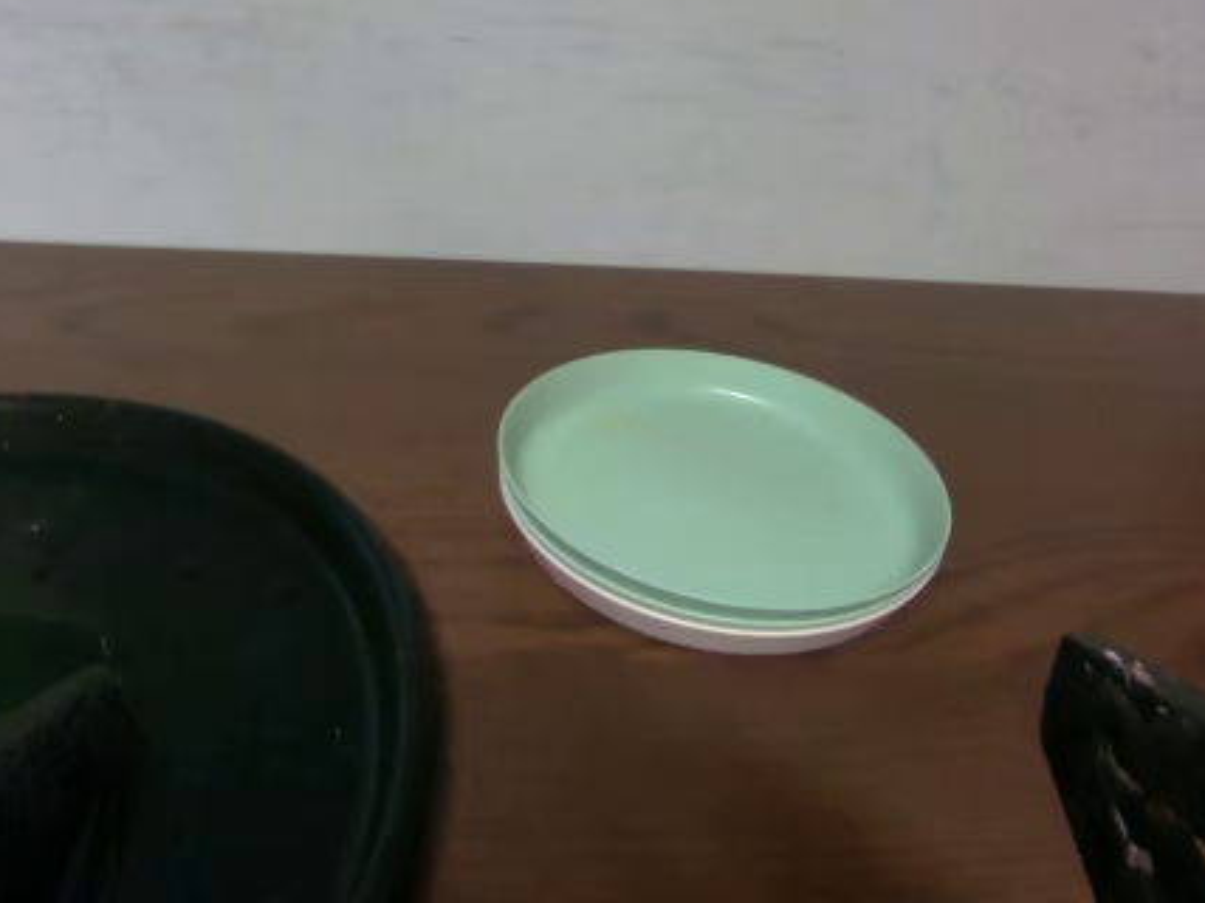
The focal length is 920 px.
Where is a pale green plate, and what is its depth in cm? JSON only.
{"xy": [726, 483], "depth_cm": 40.2}
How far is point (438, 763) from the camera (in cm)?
27.8
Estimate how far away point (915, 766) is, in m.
0.288
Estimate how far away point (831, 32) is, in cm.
54.5
